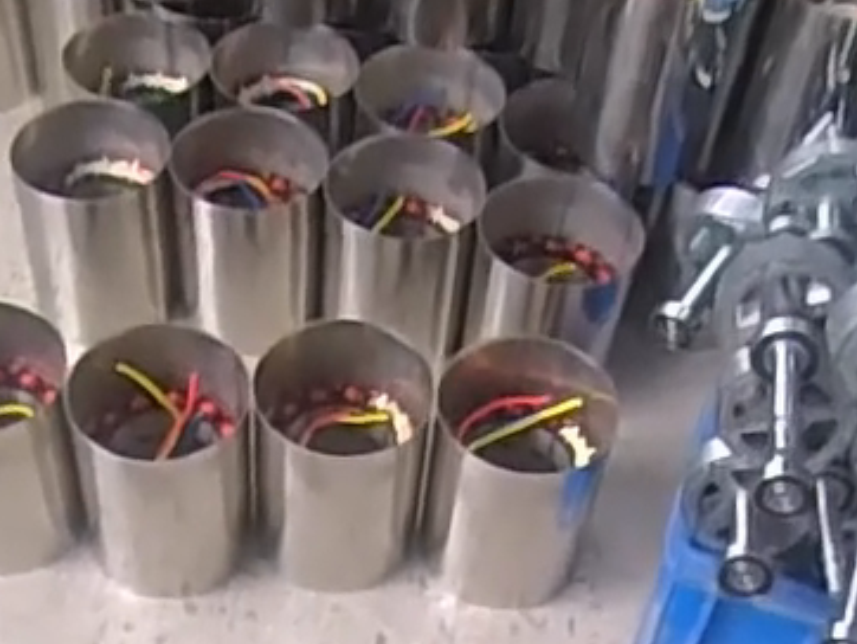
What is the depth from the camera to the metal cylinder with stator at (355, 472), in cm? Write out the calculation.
Edges: (343, 319), (343, 592)
Real size across the view: about 19.5 cm
Size in the image = 592 - 319 = 273 px
Focal length: about 1390 px
Depth = focal length * real size / size in the image = 1390 * 19.5 / 273 = 99.3 cm
